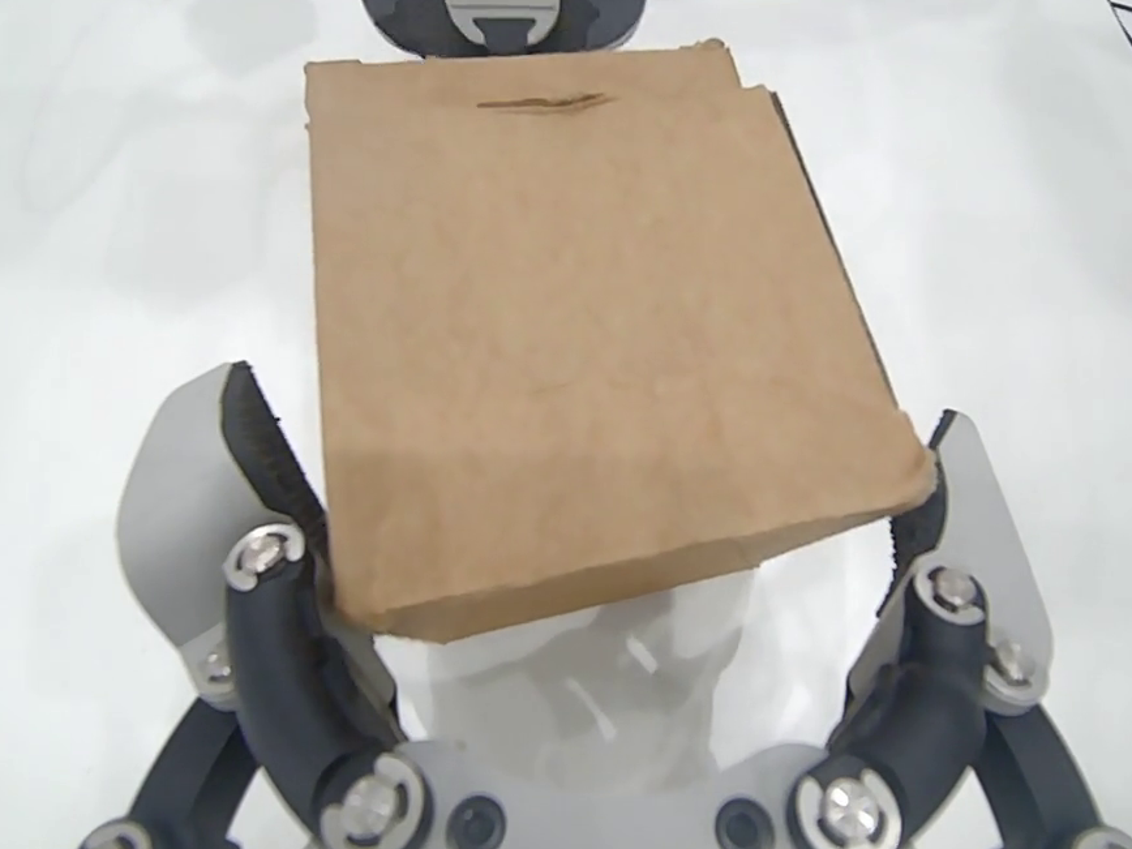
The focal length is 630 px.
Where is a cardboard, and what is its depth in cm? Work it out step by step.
Pixel: (599, 371)
Edge pixels: (320, 356), (865, 326)
Apparent size = sqrt((865 - 320)^2 + (356 - 326)^2) = 546 px
True size: about 8.3 cm
Depth = focal length * true size / apparent size = 630 * 8.3 / 546 = 9.6 cm
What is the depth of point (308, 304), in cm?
17.6
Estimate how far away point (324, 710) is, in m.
0.065
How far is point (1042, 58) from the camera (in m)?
0.265
